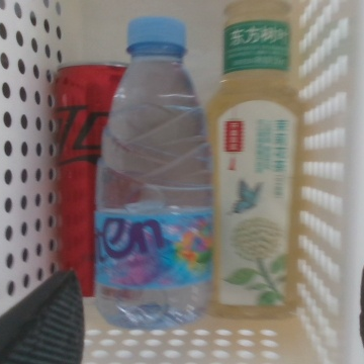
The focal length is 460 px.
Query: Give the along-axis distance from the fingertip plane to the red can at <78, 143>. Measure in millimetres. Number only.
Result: 165
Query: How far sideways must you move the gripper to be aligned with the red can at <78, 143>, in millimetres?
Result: left 83
